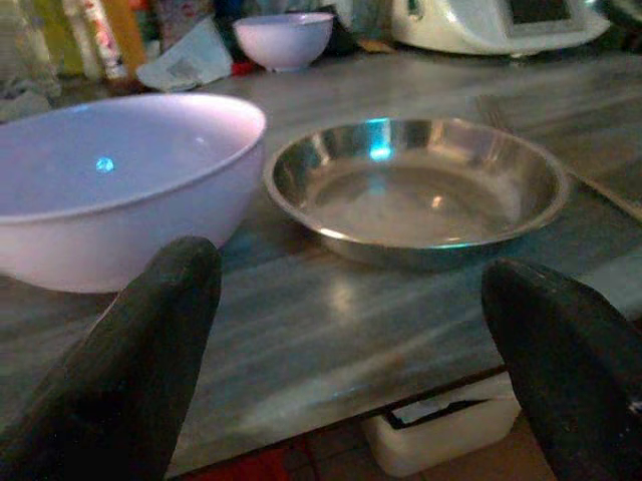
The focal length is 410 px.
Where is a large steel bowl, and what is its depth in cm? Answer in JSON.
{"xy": [424, 194], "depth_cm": 23.9}
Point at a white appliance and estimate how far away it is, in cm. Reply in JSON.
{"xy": [483, 27], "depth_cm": 50.5}
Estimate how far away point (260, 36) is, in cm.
52.2
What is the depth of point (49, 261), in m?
0.144
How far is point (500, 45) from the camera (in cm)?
50.5
